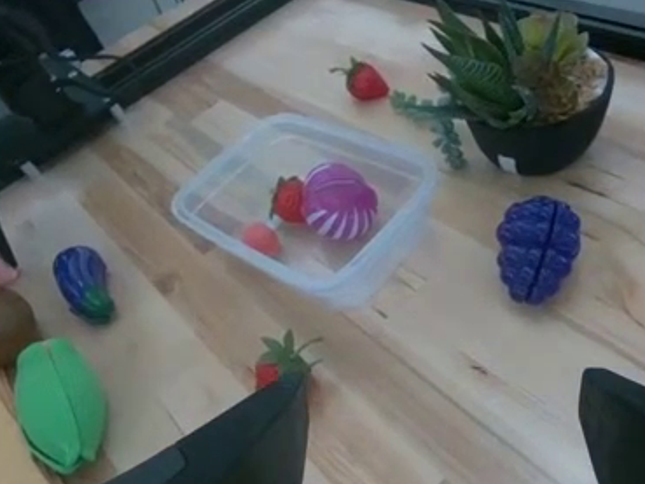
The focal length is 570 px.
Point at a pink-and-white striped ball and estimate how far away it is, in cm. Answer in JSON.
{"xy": [341, 196], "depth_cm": 37.8}
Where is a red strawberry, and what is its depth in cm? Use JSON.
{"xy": [367, 88], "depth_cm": 50.7}
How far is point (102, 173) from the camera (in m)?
0.555
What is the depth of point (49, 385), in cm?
34.1
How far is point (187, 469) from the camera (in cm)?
6.7
